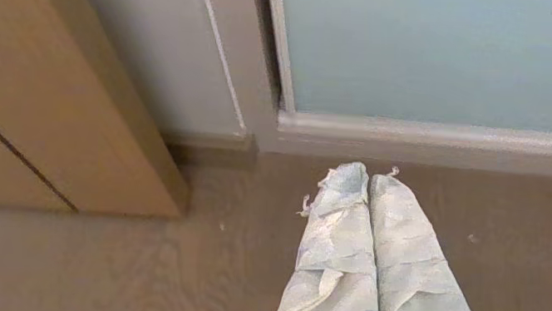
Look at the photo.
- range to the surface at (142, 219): 0.729 m
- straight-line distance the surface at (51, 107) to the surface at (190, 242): 0.265 m
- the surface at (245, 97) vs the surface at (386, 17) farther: The surface at (245, 97)
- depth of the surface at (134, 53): 0.608 m
